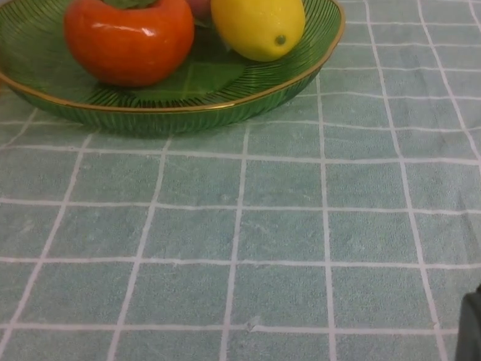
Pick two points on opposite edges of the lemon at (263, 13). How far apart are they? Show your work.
True size ≈ 6.6 cm
Edges: (211, 13), (304, 13)
Size in pixels = 304 - 211 = 93 px
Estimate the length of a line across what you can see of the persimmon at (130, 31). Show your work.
True size ≈ 8.4 cm
Edges: (72, 57), (189, 6)
Size in pixels = √((189 - 72)² + (57 - 6)²) = 128 px
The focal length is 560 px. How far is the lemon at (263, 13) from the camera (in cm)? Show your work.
Distance = focal length · true size / size in pixels = 560 · 6.6 / 93 = 39.7 cm
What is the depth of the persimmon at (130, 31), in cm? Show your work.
Distance = focal length · true size / size in pixels = 560 · 8.4 / 128 = 36.8 cm
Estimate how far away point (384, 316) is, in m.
0.26
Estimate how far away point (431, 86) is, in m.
0.41
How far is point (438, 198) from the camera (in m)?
0.32
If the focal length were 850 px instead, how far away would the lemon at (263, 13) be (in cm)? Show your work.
Distance = focal length · true size / size in pixels = 850 · 6.6 / 93 = 60.3 cm
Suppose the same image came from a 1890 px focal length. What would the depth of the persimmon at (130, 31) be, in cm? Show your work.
Distance = focal length · true size / size in pixels = 1890 · 8.4 / 128 = 124.0 cm
